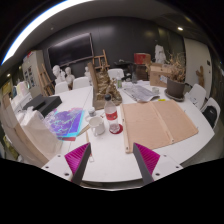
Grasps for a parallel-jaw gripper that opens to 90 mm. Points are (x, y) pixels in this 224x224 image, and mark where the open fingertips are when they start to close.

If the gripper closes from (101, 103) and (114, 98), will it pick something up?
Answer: Yes

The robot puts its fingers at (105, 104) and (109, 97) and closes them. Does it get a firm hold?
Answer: Yes

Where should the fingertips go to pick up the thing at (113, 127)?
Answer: [[104, 104], [112, 97]]

